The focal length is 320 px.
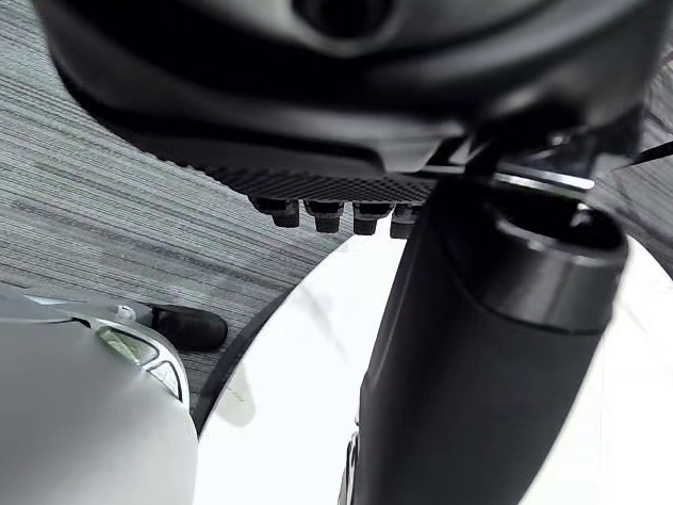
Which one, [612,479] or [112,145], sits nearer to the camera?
[612,479]

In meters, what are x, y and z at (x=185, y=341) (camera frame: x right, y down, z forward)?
(-0.246, 0.147, 0.527)

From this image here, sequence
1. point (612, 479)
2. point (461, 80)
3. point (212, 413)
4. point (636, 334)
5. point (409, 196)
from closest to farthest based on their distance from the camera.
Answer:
point (461, 80), point (409, 196), point (212, 413), point (612, 479), point (636, 334)

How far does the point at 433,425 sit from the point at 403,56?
6.3 centimetres

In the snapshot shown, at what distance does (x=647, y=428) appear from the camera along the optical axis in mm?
446

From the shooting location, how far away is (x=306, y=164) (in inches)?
2.53

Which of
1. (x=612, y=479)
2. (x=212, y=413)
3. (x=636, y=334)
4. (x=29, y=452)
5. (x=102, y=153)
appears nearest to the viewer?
(x=29, y=452)

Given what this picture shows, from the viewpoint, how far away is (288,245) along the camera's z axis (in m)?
0.652

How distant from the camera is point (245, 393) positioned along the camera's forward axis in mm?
282

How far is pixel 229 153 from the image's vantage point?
0.063m

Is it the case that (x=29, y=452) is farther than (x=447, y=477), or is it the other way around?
(x=29, y=452)

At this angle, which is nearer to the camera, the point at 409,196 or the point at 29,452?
the point at 409,196

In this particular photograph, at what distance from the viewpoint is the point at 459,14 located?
41mm

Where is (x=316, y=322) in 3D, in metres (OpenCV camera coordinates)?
(-0.020, 0.071, 0.318)

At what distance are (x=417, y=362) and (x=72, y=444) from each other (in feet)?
0.471

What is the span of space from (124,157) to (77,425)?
0.572m

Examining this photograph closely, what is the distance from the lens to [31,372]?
138mm

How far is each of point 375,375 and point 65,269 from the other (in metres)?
0.623

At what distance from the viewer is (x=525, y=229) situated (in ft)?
0.162

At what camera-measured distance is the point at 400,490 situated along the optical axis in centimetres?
7.2

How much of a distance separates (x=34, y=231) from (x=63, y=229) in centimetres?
3.8

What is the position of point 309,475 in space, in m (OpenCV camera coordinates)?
(-0.025, 0.204, 0.282)
